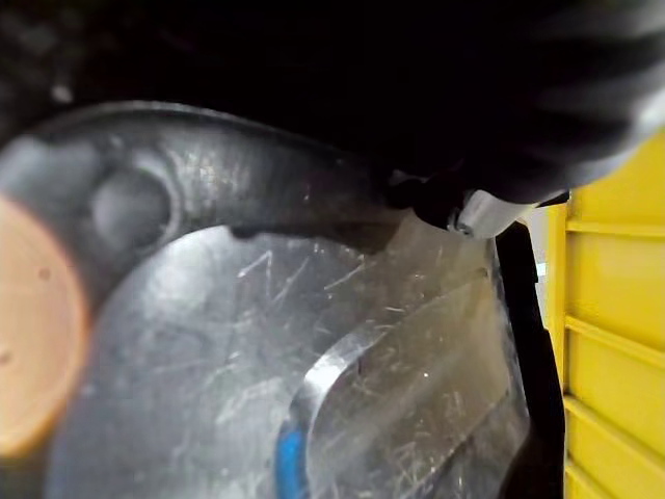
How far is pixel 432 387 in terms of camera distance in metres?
0.124

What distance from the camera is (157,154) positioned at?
0.073 meters

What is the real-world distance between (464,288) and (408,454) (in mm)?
75

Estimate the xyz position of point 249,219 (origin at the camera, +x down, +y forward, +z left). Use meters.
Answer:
(-0.013, 0.087, 0.024)

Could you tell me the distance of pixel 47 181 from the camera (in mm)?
62

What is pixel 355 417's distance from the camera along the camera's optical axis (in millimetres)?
98

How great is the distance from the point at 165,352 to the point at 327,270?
0.162ft

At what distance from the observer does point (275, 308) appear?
89 mm

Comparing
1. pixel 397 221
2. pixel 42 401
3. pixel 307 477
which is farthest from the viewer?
pixel 397 221

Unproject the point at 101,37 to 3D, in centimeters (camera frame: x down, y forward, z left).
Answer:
(-4.4, 6.2, 4.6)

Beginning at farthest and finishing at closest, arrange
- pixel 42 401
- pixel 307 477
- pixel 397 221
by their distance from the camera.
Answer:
1. pixel 397 221
2. pixel 307 477
3. pixel 42 401

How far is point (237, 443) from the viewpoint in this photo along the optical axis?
7.5cm

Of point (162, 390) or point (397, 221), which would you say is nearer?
point (162, 390)

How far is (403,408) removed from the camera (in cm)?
11.1

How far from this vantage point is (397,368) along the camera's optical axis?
0.113 m

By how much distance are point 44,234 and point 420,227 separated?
11.0 centimetres

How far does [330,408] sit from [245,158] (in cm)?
7.3

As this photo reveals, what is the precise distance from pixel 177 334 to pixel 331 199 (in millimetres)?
57

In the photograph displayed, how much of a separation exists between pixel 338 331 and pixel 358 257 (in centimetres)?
2.6

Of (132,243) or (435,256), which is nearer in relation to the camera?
(132,243)

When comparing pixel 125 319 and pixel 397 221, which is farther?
pixel 397 221

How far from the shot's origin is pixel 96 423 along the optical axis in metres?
0.060

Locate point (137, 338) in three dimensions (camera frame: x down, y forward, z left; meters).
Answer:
(0.015, 0.068, 0.043)
